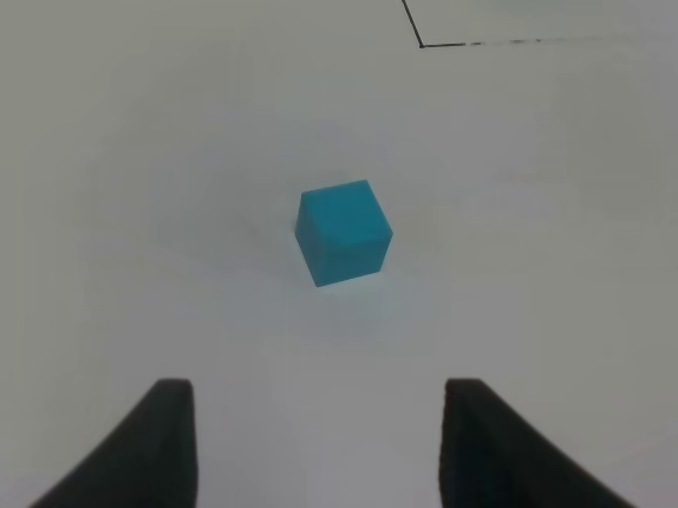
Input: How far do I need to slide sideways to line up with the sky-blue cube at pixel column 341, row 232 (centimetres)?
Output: 1.7 centimetres right.
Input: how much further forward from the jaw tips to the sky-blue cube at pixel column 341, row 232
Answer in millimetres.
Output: 245 millimetres.
